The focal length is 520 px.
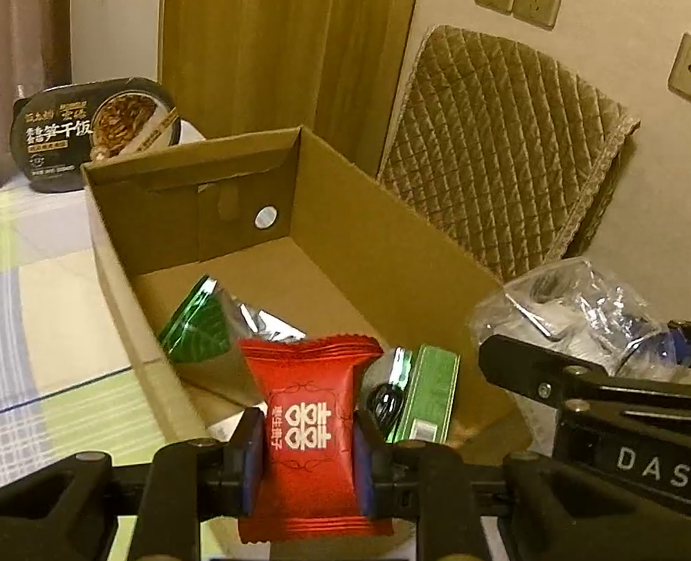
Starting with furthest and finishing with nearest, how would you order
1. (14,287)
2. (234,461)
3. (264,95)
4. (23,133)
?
(264,95) → (23,133) → (14,287) → (234,461)

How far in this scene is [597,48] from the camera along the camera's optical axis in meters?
0.661

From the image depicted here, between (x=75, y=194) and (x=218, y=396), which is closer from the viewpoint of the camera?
(x=218, y=396)

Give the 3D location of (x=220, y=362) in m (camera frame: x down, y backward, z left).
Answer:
(0.059, -0.366, 0.091)

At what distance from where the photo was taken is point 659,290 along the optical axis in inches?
27.51

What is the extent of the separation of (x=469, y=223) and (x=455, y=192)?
0.192 feet

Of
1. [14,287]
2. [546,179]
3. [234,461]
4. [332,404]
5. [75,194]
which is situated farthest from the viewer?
[546,179]

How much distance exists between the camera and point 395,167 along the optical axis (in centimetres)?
97.0

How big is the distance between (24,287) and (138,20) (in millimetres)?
530

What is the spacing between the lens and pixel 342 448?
0.131 m

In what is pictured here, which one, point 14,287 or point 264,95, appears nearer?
point 14,287

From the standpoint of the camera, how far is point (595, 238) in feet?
2.525

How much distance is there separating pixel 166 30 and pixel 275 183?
36.7 centimetres

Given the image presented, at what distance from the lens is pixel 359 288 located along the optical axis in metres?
0.468

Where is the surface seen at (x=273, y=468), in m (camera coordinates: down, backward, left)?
(0.050, -0.131, 0.019)

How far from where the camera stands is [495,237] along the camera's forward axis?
2.703 ft

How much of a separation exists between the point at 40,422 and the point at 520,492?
359 mm

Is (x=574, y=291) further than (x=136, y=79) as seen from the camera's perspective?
No

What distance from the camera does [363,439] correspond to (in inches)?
4.76

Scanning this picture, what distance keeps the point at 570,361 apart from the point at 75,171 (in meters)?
0.579

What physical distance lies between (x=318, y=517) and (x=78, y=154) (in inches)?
22.06

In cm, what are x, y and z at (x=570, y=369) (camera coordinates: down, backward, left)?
(2.6, -14.1, -6.7)

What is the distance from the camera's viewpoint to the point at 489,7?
0.781 metres
